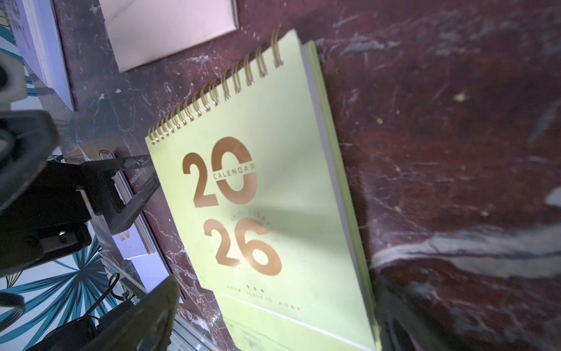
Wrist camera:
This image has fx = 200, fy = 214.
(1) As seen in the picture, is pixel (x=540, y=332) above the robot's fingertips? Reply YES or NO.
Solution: NO
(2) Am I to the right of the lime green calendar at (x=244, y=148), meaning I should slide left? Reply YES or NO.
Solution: YES
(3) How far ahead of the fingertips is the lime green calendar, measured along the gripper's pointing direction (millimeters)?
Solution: approximately 34 mm
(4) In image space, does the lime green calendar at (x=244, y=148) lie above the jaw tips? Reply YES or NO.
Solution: YES
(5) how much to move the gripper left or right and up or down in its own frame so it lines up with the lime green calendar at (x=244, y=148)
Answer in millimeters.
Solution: left: 17 mm; up: 53 mm
